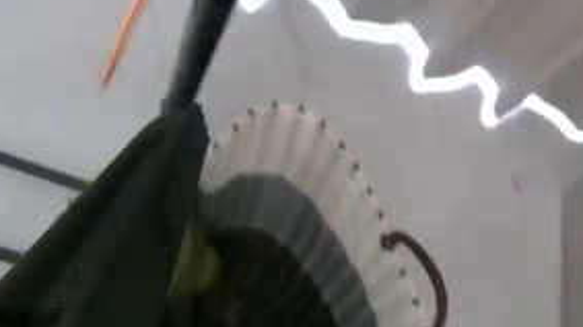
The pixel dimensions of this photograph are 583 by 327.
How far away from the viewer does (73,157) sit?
120.6cm

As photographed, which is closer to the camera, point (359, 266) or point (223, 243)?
point (359, 266)

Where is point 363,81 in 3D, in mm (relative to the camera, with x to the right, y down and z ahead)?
(162, -179, 1447)

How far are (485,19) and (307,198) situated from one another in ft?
2.026

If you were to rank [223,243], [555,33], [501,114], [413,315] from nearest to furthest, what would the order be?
[413,315], [223,243], [555,33], [501,114]

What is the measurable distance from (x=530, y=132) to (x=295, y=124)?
883 mm

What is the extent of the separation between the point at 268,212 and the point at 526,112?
81.6 cm

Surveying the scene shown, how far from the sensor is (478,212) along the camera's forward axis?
141.8 cm

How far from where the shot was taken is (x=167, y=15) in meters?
1.360

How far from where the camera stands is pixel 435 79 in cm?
150.5

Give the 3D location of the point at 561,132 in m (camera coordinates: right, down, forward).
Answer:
(0.673, -0.075, 1.568)

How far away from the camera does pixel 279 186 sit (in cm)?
98.1

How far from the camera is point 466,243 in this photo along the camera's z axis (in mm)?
1374

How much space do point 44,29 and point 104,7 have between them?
0.115m

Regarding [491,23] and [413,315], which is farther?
[491,23]

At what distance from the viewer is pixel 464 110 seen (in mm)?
1510

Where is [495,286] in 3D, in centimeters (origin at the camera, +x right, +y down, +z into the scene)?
(43.0, 26.2, 135.3)

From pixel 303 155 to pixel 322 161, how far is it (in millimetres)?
35

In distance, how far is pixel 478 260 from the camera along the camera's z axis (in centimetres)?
136.9

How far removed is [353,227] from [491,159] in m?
0.714

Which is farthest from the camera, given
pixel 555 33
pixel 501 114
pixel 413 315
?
pixel 501 114

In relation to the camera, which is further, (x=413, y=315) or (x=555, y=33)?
(x=555, y=33)

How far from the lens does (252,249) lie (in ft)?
3.633
